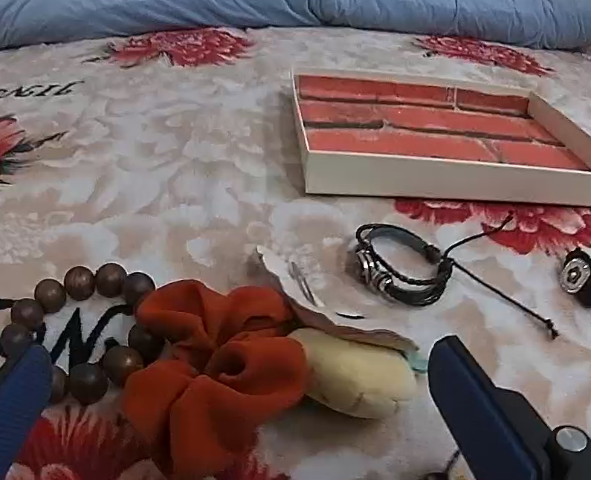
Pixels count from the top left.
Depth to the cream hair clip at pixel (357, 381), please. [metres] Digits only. 0.172
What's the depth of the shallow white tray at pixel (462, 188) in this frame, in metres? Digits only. 0.345
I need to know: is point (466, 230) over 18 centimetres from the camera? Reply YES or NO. YES
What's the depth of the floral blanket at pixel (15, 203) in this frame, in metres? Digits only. 0.311
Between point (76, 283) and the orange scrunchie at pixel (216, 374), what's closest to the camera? orange scrunchie at pixel (216, 374)
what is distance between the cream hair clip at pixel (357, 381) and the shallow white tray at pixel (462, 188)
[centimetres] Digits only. 22.4
